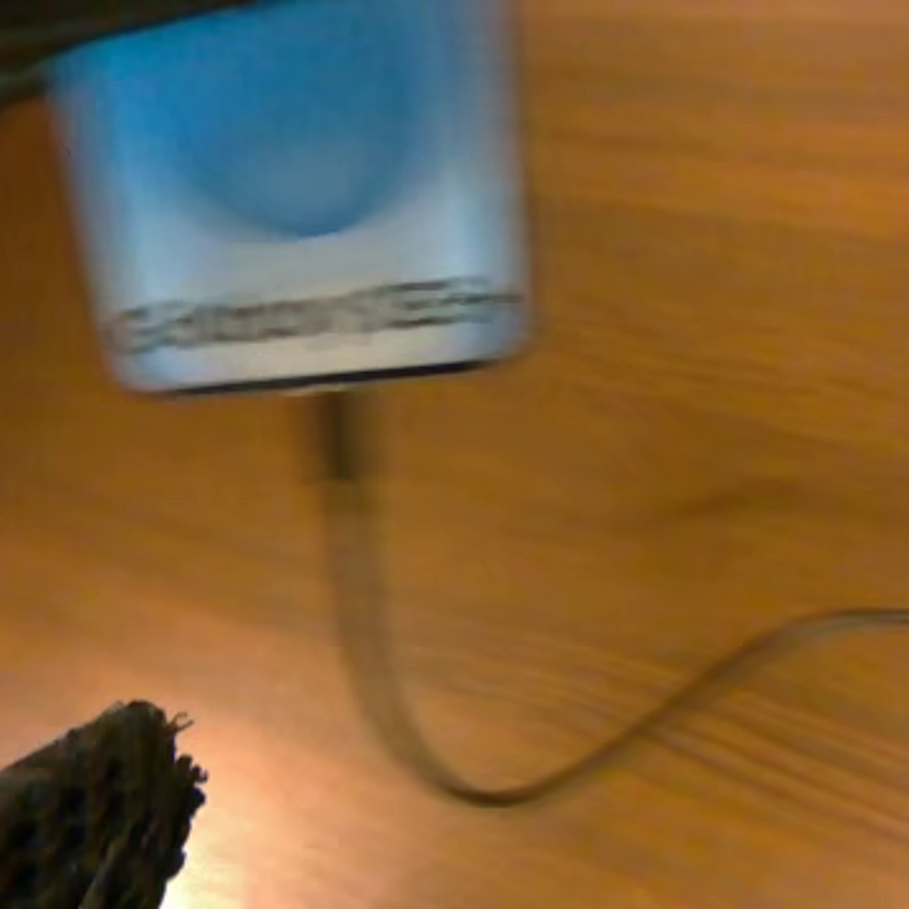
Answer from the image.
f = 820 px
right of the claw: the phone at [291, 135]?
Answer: no
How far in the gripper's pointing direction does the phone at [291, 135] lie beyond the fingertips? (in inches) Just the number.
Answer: 3.2
